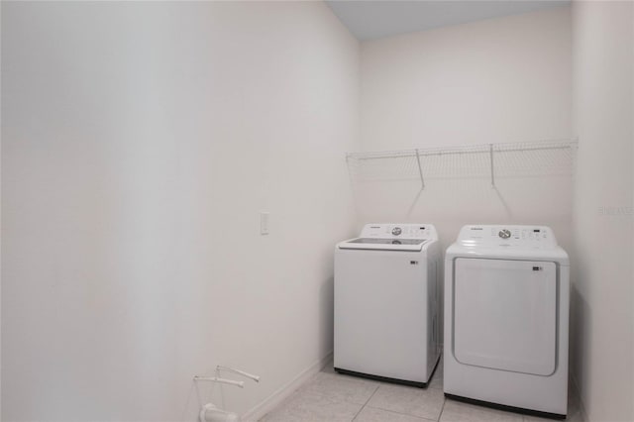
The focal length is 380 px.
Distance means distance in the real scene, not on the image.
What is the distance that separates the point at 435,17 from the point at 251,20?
5.32 ft

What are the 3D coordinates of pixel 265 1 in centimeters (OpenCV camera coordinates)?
(-27, -110, 201)

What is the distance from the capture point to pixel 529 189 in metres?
2.77

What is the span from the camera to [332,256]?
2.80 metres

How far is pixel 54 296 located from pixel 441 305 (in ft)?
8.37

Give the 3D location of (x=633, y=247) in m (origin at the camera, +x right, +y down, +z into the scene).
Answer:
(1.03, 0.12, 1.24)

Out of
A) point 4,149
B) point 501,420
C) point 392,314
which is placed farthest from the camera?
point 392,314

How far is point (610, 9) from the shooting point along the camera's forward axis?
5.06 feet

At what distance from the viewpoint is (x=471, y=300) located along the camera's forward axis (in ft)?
7.13

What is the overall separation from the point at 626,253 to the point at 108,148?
5.76 feet

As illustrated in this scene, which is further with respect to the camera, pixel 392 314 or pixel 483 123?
pixel 483 123

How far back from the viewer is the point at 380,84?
127 inches

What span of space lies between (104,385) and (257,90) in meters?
1.43

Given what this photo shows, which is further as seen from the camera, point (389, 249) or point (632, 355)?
point (389, 249)

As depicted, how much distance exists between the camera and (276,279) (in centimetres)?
212

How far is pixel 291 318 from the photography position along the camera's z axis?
7.45 feet

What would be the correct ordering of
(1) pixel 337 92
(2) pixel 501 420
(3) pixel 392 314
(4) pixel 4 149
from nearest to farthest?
(4) pixel 4 149, (2) pixel 501 420, (3) pixel 392 314, (1) pixel 337 92

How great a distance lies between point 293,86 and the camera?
230 centimetres

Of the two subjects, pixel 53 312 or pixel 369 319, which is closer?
pixel 53 312

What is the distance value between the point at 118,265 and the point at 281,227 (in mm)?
1032

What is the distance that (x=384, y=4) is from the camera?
269cm

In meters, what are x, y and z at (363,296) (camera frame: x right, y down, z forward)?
(0.30, 0.56, 2.49)

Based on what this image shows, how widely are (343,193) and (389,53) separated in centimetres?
125
